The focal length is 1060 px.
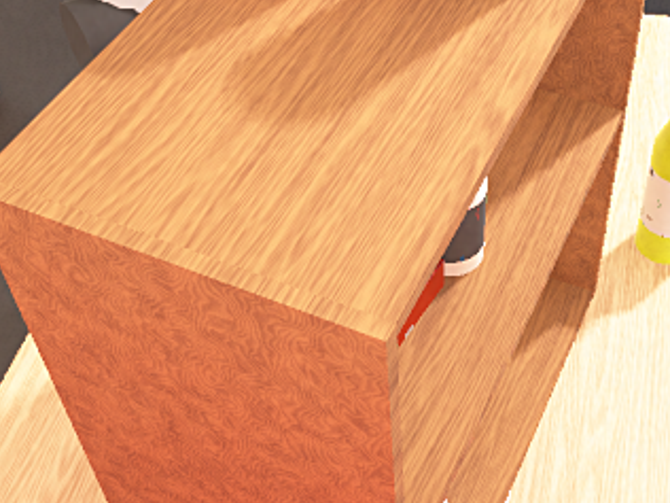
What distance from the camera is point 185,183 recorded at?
1.704 feet

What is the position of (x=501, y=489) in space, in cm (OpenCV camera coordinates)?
(14.3, 20.4, 92.8)

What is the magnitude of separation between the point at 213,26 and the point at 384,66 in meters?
0.106

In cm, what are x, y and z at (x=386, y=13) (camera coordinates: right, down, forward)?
(3.0, -13.5, 59.8)

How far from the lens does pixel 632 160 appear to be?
46.91 inches

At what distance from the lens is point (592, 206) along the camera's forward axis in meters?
0.978

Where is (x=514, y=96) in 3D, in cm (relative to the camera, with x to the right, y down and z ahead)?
(9.2, -8.0, 54.4)

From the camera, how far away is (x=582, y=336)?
103.9cm

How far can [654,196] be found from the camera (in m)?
1.036

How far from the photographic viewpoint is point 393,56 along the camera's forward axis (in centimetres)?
57.3

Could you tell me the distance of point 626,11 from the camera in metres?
0.811

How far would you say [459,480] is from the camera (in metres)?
0.936

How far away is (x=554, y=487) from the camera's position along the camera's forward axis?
0.937 metres
